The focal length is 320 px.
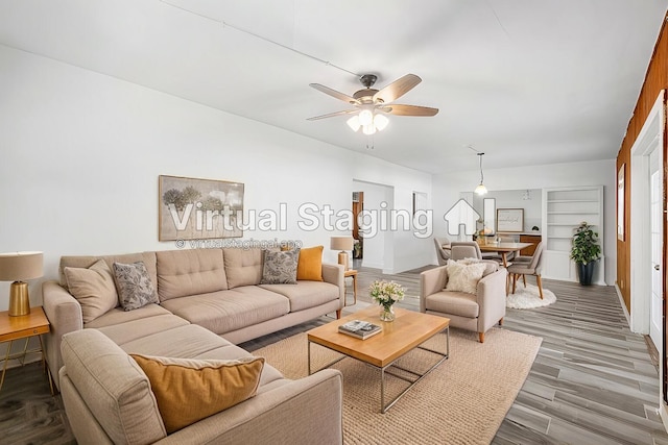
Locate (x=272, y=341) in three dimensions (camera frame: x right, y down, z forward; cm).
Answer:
(-64, 125, 337)

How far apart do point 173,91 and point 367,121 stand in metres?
2.16

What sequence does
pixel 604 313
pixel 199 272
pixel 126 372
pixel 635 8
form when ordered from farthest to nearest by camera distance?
1. pixel 604 313
2. pixel 199 272
3. pixel 635 8
4. pixel 126 372

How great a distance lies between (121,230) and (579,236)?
7.96 metres

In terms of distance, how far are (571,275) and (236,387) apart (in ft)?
25.7

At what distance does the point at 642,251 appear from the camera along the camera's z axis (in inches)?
135

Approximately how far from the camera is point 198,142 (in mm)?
3805

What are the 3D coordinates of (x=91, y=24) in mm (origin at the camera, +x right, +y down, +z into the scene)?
(-1728, -1412, 2275)

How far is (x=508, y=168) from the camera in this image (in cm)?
771

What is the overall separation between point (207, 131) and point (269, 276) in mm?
1914

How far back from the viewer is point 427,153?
624 centimetres

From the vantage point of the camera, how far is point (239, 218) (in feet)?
13.8

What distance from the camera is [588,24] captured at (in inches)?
85.0

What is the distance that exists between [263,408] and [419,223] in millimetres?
7867

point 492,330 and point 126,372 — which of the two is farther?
point 492,330

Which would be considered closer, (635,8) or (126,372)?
(126,372)

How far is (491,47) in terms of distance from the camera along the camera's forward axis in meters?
2.46

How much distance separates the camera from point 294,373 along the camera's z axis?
267 cm

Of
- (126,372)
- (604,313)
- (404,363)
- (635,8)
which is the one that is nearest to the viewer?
(126,372)

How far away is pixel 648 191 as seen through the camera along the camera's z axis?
3.49 m

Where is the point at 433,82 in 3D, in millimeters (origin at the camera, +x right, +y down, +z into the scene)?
(966, -1356, 3098)

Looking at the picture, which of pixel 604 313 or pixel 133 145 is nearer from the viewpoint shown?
pixel 133 145

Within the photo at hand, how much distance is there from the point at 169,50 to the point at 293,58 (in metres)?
1.00
